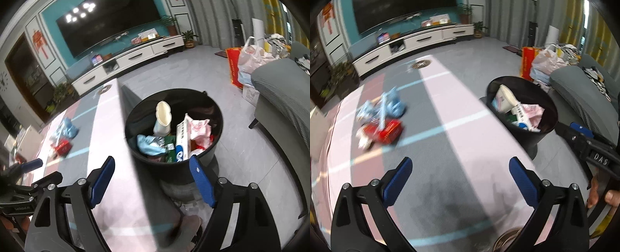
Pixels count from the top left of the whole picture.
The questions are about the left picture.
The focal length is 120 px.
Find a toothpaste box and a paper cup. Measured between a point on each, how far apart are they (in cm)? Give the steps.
Toothpaste box: pixel (182, 141), depth ≈ 29.5 cm
Paper cup: pixel (163, 118), depth ≈ 31.0 cm
Difference across the image ≈ 7.6 cm
Depth difference = 31.0 - 29.5 = 1.5 cm
Straight-line distance = √(difference across the image² + depth difference²) = √(7.6² + 1.5²) = 7.7 cm
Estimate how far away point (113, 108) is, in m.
0.376
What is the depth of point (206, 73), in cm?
115.2
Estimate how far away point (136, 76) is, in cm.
162.7
